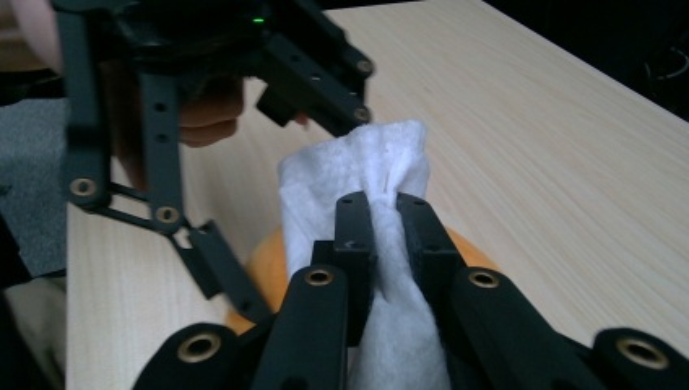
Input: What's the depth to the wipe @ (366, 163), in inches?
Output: 4.7
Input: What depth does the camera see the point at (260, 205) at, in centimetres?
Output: 26.5
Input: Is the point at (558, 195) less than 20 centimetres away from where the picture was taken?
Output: nope
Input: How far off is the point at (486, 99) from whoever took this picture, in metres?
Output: 0.389
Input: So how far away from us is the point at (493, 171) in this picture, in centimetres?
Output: 31.2
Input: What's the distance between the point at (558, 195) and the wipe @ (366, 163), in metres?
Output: 0.251
